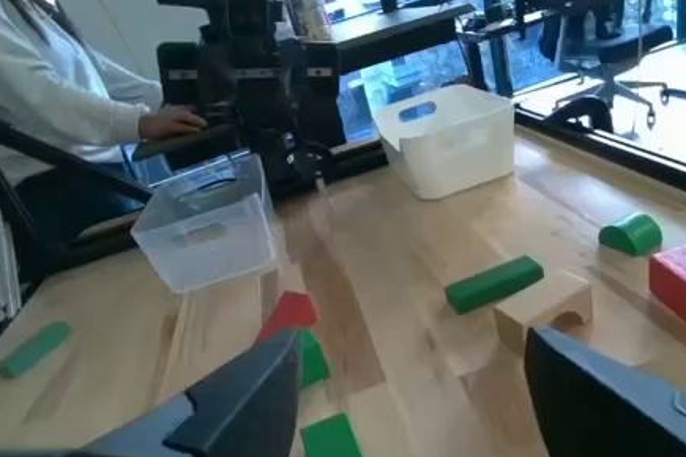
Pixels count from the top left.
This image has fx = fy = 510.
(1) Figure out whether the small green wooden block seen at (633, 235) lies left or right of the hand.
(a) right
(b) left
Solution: (a)
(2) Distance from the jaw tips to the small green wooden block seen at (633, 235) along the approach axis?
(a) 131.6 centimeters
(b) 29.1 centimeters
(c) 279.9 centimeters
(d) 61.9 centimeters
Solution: (b)
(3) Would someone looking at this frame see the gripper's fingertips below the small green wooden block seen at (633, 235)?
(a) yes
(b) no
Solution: (a)
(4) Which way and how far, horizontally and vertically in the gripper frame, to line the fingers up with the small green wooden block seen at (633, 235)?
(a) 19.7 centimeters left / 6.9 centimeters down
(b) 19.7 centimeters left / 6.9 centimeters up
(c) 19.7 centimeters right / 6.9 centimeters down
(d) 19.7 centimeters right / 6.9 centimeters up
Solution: (c)
